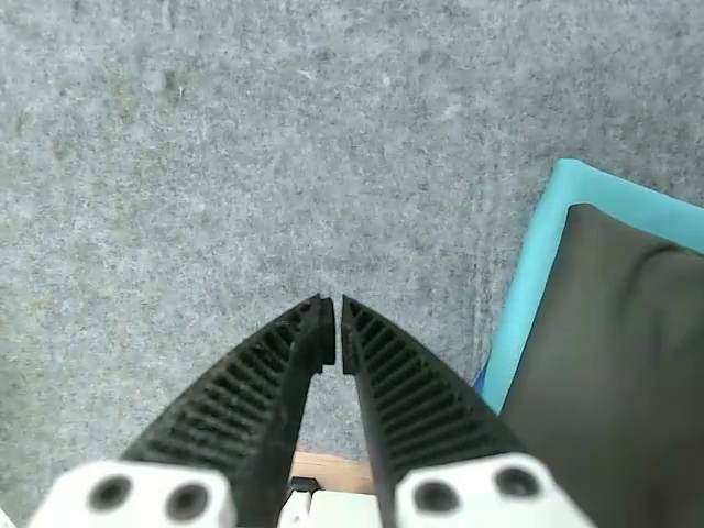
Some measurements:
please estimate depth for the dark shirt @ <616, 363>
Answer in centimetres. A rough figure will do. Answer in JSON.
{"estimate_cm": 19}
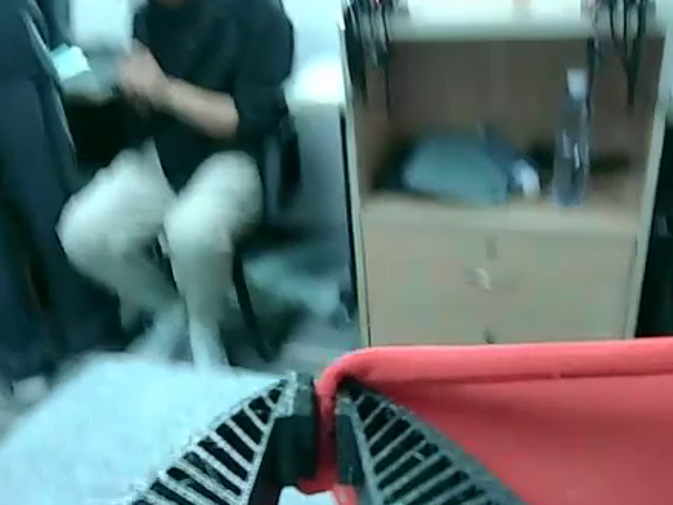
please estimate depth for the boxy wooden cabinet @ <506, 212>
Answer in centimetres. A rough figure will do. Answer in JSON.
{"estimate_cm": 122}
